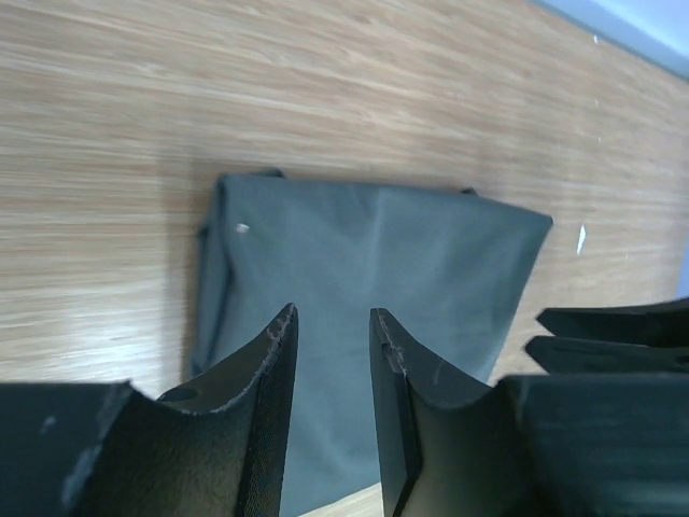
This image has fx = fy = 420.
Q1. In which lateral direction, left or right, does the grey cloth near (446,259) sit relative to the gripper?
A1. right

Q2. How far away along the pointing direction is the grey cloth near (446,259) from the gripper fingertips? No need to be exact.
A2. ~5 inches

